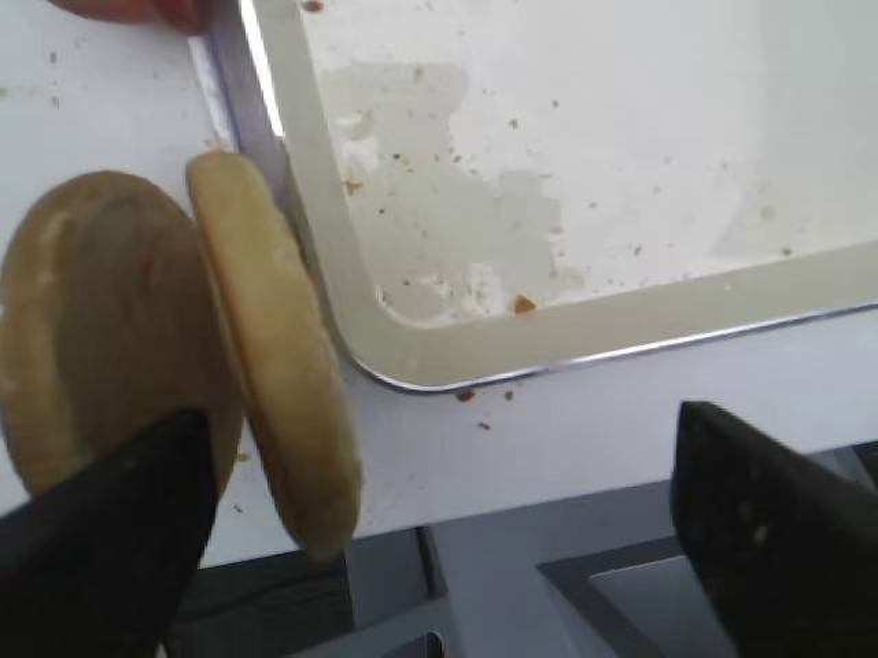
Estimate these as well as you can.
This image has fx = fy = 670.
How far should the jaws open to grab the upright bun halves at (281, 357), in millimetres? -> 17
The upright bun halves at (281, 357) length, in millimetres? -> 79
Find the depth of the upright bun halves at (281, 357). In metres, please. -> 0.112
